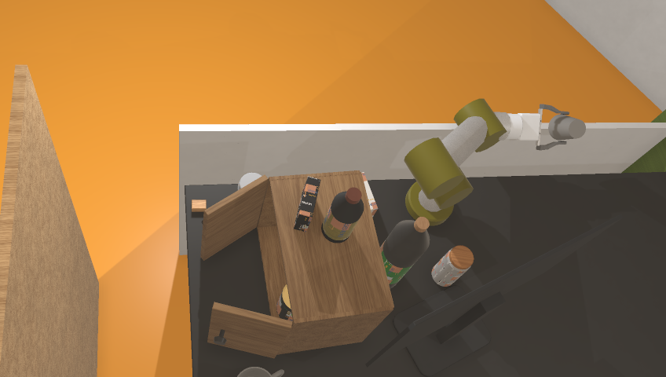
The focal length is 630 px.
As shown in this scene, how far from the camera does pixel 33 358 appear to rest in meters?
1.131

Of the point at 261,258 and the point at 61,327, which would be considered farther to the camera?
the point at 261,258

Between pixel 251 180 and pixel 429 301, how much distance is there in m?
0.546

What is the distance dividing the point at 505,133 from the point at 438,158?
0.350 metres

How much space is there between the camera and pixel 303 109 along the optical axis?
2709 millimetres

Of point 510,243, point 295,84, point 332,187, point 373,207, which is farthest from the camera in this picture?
point 295,84

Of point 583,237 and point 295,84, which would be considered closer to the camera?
point 583,237

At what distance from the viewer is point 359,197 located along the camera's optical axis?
3.995 feet

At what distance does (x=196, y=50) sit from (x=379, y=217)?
4.692ft

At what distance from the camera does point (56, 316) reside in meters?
1.373

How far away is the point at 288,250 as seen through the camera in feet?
4.315

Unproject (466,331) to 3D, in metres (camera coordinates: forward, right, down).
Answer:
(1.587, 0.335, 0.360)

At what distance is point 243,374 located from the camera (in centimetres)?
138.2

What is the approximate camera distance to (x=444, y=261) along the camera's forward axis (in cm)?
156.4

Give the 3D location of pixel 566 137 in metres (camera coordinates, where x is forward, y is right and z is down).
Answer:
(1.751, 0.648, -0.143)

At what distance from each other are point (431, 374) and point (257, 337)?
1.489ft

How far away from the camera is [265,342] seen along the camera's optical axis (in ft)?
4.475

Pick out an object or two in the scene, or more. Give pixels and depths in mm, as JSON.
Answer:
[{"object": "cup", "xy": [566, 127], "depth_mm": 1731}, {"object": "box", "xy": [307, 204], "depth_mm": 1290}, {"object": "bottle", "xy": [342, 215], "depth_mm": 1243}]
